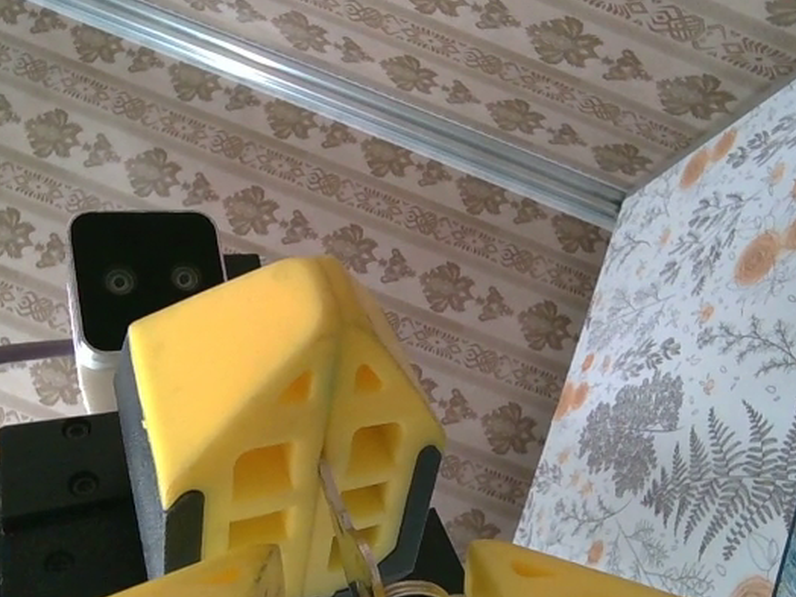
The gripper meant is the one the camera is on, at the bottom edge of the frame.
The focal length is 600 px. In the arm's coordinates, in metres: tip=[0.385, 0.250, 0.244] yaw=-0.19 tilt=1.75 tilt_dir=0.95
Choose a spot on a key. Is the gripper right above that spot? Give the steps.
Key: pixel (341, 527)
Going straight down, the gripper lands at: (375, 568)
Gap right in the image ≈ 0.002 m
Gap up in the image ≈ 0.007 m
Image right, in the arm's axes = (cos(yaw), sin(yaw)) = (cos(-0.19), sin(-0.19)) = (0.982, -0.189)
Image up, in the arm's axes = (-sin(yaw), cos(yaw)) = (0.189, 0.982)
Move = gap right × image right + gap up × image up = 0.002 × (0.982, -0.189) + 0.007 × (0.189, 0.982) = (0.003, 0.006) m
New position = tip + move = (0.385, 0.250) + (0.003, 0.006) = (0.388, 0.256) m
Length of the move = √(0.003² + 0.006²) = 0.007 m
Lined up (within 0.02 m)? 0.007 < 0.02, so yes
